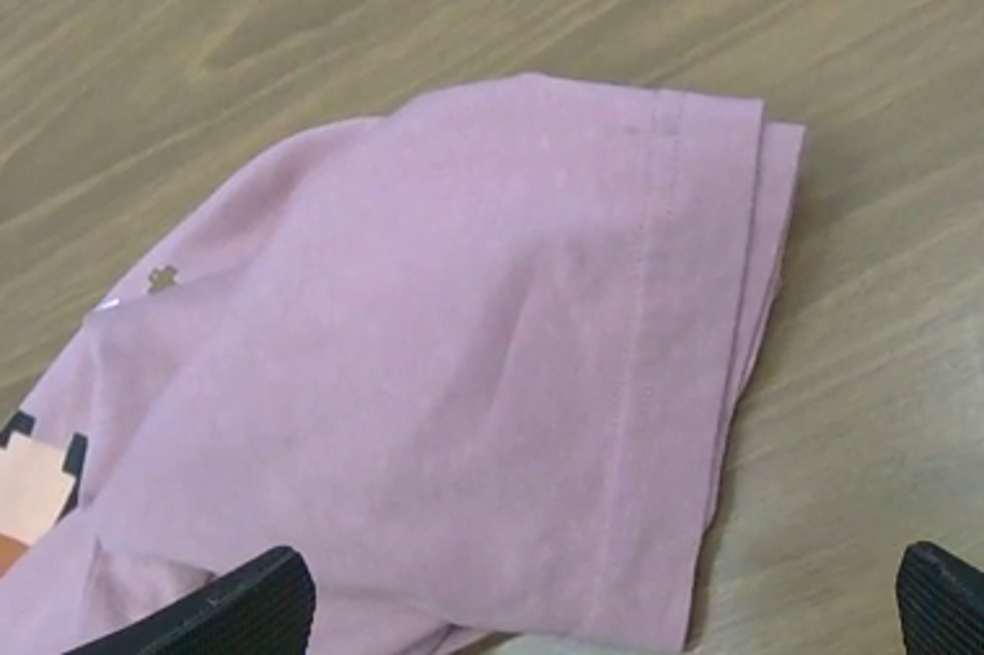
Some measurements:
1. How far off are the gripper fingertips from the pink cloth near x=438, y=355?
The pink cloth near x=438, y=355 is 12.4 cm away.
